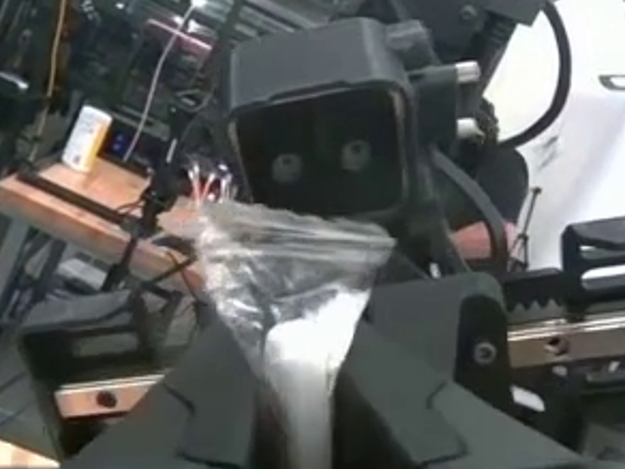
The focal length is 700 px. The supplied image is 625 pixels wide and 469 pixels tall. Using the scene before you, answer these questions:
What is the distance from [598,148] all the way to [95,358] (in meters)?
4.934

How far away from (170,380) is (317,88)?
108 mm

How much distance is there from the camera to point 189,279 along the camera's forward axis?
5.891 ft

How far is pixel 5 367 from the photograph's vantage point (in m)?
2.171

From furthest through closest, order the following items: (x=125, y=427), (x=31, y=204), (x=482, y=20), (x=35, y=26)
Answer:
(x=35, y=26), (x=31, y=204), (x=482, y=20), (x=125, y=427)

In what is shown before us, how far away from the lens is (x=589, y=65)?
187.24 inches

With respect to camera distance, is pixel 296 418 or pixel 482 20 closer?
pixel 296 418

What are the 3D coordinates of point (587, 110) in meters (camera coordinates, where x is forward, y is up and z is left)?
(4.809, 0.828, -1.794)

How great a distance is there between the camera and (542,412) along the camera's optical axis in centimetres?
20.1

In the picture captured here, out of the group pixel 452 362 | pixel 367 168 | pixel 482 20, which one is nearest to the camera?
pixel 452 362

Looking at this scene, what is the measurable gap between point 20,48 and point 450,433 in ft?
14.897

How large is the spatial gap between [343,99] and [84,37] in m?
4.428

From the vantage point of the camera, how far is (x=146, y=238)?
1.817m

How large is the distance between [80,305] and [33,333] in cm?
1.4

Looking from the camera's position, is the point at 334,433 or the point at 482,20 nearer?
the point at 334,433

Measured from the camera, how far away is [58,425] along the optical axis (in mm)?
189

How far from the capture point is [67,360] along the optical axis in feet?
0.617

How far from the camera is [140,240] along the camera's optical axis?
1.776 metres

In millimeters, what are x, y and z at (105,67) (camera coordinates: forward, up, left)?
(4215, 1055, 1307)

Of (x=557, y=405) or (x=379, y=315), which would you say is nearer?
(x=379, y=315)

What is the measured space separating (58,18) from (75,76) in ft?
1.207

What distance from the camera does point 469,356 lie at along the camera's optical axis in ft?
0.551

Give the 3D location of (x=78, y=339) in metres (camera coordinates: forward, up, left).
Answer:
(0.185, -0.029, 0.064)
